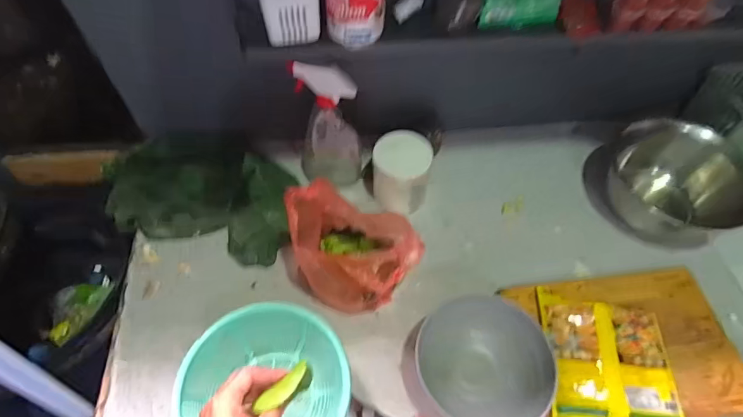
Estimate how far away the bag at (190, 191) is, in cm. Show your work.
Edges: (105, 166), (287, 218)
Physical size ≈ 30.3 cm
Size in the image = √((287 - 105)² + (218 - 166)²) = 189 px
Focal length ≈ 430 px
Depth = focal length · physical size / size in the image = 430 · 30.3 / 189 = 68.9 cm
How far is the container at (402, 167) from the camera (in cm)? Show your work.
Edges: (402, 129), (402, 214)
Physical size ≈ 13.2 cm
Size in the image = 214 - 129 = 85 px
Depth = focal length · physical size / size in the image = 430 · 13.2 / 85 = 66.8 cm
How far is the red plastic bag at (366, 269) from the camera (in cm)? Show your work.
Edges: (284, 195), (420, 259)
Physical size ≈ 19.6 cm
Size in the image = √((420 - 284)² + (259 - 195)²) = 150 px
Depth = focal length · physical size / size in the image = 430 · 19.6 / 150 = 56.2 cm
